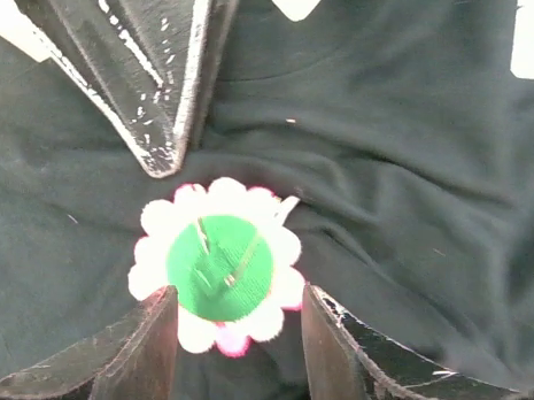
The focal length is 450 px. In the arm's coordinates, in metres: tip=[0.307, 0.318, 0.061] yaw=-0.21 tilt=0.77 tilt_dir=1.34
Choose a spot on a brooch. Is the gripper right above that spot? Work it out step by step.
Brooch: at (225, 267)
Going straight down, the gripper lands at: (238, 281)
Error right in the image ~ -0.005 m
Error up in the image ~ 0.005 m
Image right, in the arm's axes = (cos(yaw), sin(yaw)) = (cos(-0.21), sin(-0.21)) = (0.978, -0.208)
Image up, in the arm's axes = (-sin(yaw), cos(yaw)) = (0.208, 0.978)
Move = error right * image right + error up * image up = -0.005 * (0.978, -0.208) + 0.005 * (0.208, 0.978) = (-0.004, 0.006) m
New position = tip + move = (0.307, 0.318) + (-0.004, 0.006) = (0.303, 0.324) m
Length of the move = sqrt((-0.004)**2 + 0.006**2) = 0.007 m
Lined up (within 0.02 m)? 0.007 < 0.02, so yes
